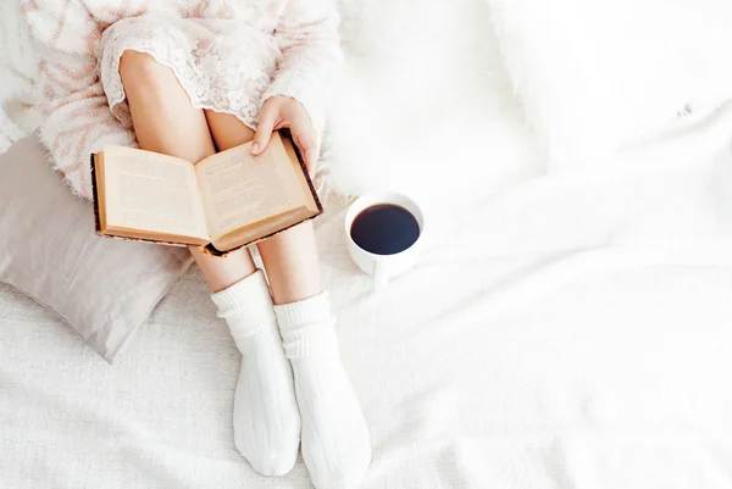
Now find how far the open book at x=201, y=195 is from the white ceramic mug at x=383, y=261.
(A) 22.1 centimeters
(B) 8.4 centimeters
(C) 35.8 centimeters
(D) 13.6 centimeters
A
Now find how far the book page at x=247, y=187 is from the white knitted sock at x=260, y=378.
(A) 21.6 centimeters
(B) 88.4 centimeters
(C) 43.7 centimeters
A
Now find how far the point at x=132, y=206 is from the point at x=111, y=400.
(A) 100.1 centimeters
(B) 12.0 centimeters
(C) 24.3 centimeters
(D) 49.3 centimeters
C
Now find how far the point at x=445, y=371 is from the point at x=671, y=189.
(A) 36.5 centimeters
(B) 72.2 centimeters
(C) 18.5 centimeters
A
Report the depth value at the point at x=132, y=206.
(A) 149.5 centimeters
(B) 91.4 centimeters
B
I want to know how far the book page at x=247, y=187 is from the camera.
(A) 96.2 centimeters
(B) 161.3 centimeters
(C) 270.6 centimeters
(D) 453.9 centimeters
A
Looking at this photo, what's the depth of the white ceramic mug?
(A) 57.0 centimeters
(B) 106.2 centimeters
B
